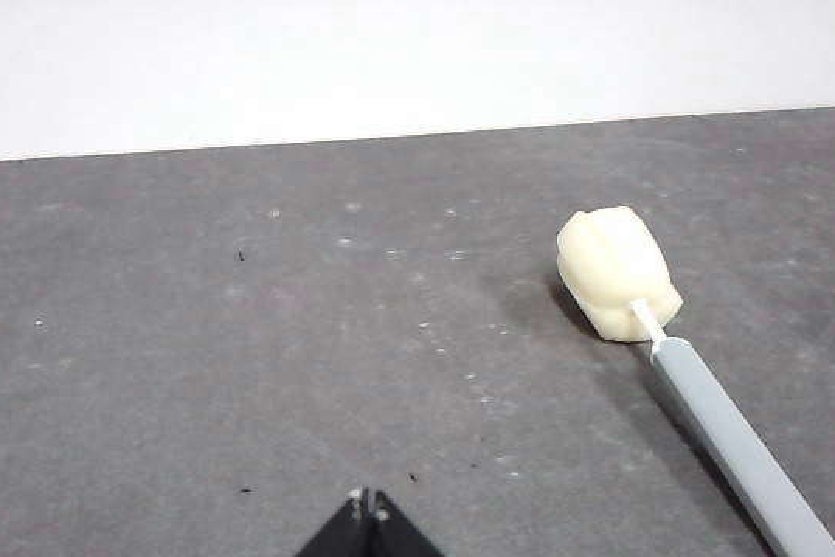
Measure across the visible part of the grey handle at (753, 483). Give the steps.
Actual size ≈ 2.0 cm
Opposite edges: (739, 494), (779, 465)
Apparent size = √((779 - 739)² + (494 - 465)²) = 49 px
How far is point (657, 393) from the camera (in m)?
0.355
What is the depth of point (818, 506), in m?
0.286
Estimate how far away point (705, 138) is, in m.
0.712
